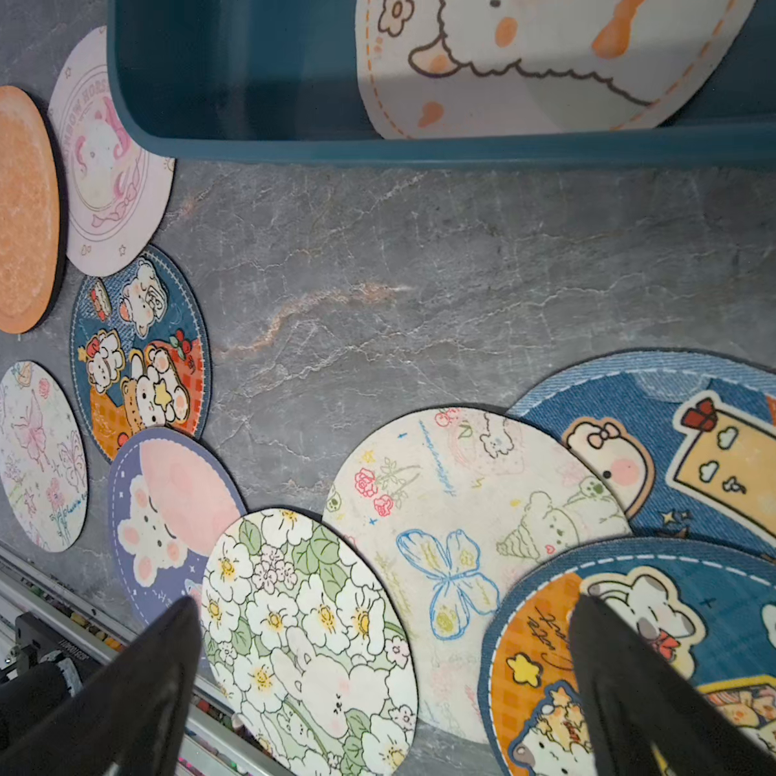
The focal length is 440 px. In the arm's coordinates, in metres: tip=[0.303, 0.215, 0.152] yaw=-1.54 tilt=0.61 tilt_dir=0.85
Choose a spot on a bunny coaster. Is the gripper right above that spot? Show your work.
Bunny coaster: pixel (460, 496)
Where the gripper would land: (509, 475)
Offset right in the picture ≈ -0.025 m
Offset up in the picture ≈ -0.014 m
Picture right, in the arm's axes = (cos(yaw), sin(yaw)) = (cos(-1.54), sin(-1.54)) = (0.031, -1.000)
Picture up, in the arm's axes = (-sin(yaw), cos(yaw)) = (1.000, 0.031)
Move = offset right × picture right + offset up × picture up = -0.025 × (0.031, -1.000) + (-0.014) × (1.000, 0.031) = (-0.015, 0.025) m
Goal = tip + move = (0.303, 0.215) + (-0.015, 0.025) = (0.288, 0.240) m
Distance to move = √((-0.015)² + 0.025²) = 0.029 m
Lined up (within 0.02 m)? 0.029 ≥ 0.02, so no
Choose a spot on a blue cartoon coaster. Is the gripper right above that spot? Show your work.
Blue cartoon coaster: pixel (141, 365)
Where the gripper would land: (509, 475)
Offset right in the picture ≈ -0.288 m
Offset up in the picture ≈ 0.046 m
Picture right, in the arm's axes = (cos(yaw), sin(yaw)) = (cos(-1.54), sin(-1.54)) = (0.031, -1.000)
Picture up, in the arm's axes = (-sin(yaw), cos(yaw)) = (1.000, 0.031)
Move = offset right × picture right + offset up × picture up = -0.288 × (0.031, -1.000) + 0.046 × (1.000, 0.031) = (0.037, 0.289) m
Goal = tip + move = (0.303, 0.215) + (0.037, 0.289) = (0.340, 0.504) m
Distance to move = √(0.037² + 0.289²) = 0.291 m
Lined up (within 0.02 m)? 0.291 ≥ 0.02, so no
